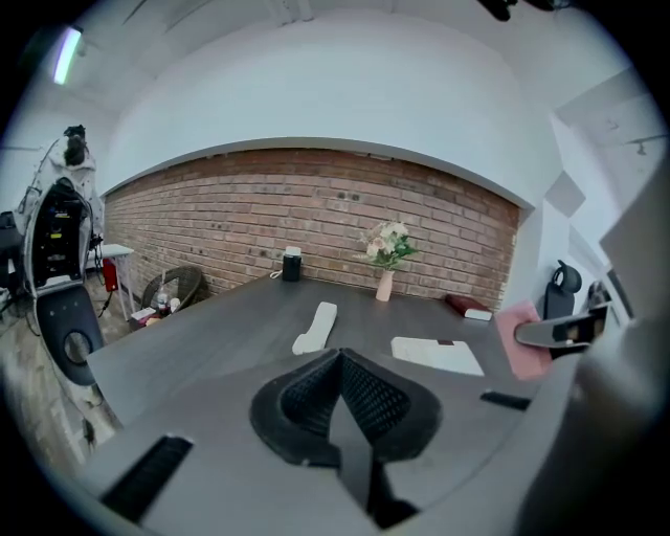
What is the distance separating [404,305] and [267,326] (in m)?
0.54

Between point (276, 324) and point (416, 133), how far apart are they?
2.988 ft

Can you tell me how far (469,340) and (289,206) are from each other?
37.33 inches

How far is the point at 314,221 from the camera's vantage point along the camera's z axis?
77.7 cm

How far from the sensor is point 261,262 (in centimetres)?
83.9

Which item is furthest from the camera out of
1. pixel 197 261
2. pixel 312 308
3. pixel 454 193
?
pixel 197 261

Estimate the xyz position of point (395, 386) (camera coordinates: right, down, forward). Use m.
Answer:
(0.024, 0.049, 0.054)

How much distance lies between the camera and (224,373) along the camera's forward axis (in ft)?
0.62

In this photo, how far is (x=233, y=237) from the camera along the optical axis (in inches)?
32.79

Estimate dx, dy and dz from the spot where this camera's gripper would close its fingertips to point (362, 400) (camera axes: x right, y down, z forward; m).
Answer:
(0.006, 0.018, -0.040)

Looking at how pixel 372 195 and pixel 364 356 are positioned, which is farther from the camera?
pixel 372 195

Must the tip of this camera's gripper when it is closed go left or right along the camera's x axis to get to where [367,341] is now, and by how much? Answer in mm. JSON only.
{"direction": "right", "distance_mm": 65}

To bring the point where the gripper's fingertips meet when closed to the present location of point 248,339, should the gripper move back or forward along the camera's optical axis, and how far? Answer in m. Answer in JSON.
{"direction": "forward", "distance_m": 0.175}

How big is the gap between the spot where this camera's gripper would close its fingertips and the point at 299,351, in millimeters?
164

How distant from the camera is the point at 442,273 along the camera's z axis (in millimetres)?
756

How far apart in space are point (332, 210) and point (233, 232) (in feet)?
1.97

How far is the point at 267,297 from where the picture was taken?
0.50 meters

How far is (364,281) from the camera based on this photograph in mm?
803

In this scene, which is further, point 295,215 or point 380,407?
point 295,215

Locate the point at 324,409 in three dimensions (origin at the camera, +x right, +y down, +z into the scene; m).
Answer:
(-0.008, 0.084, 0.075)

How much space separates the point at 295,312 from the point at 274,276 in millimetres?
350

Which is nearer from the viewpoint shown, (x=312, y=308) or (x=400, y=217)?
(x=312, y=308)

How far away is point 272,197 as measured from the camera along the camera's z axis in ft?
2.55

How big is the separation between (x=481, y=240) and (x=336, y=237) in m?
0.82

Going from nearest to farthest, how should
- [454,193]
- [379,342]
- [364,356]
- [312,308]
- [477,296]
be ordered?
1. [364,356]
2. [379,342]
3. [312,308]
4. [454,193]
5. [477,296]

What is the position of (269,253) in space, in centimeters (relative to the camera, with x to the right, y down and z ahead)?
(-37.3, -8.3, 82.7)

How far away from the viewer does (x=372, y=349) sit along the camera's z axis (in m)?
0.33
